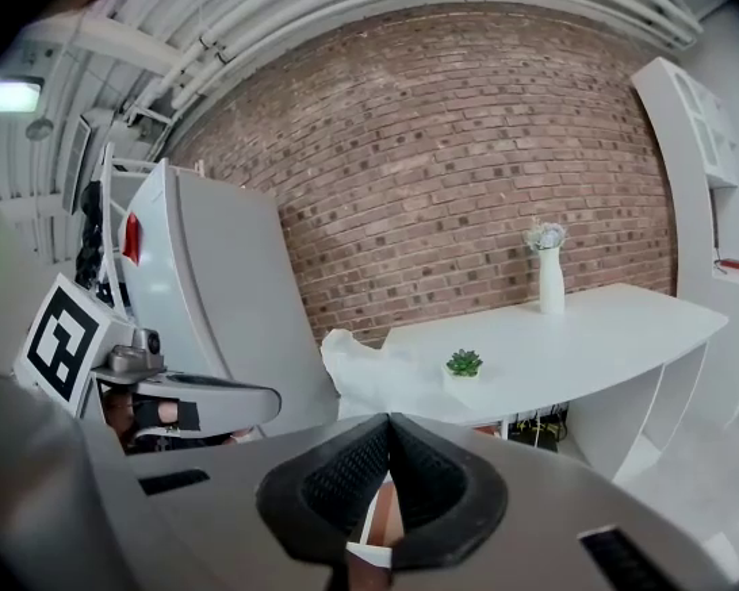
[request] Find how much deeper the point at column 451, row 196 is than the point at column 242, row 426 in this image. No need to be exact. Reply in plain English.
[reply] Something like 67 cm.
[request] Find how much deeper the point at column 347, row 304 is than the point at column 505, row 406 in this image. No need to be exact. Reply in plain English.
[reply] Something like 71 cm.
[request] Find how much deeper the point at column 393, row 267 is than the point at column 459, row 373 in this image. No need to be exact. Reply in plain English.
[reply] Something like 55 cm.
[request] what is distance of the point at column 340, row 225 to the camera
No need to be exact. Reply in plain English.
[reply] That's 95 cm.
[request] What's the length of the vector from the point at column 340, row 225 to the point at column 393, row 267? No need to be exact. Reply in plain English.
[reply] Best guess: 32 cm.
